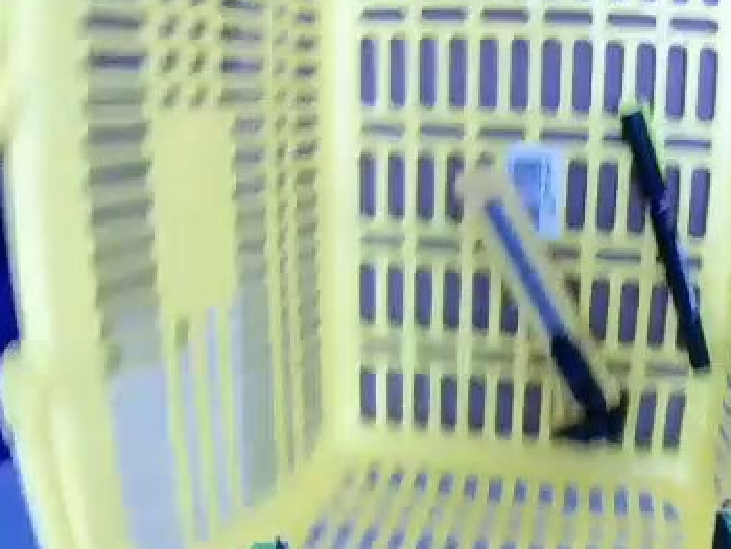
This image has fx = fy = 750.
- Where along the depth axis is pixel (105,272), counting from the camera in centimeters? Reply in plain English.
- Pixel (105,272) appears at a camera distance of 22.8 cm.
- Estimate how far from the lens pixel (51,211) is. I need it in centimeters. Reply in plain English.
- The photo places pixel (51,211) at a depth of 20.4 cm.
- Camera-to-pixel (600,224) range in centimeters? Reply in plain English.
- In this image, the depth of pixel (600,224) is roughly 33.0 cm.
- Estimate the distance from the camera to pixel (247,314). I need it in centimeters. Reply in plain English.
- Seen from the camera, pixel (247,314) lies at a depth of 30.7 cm.
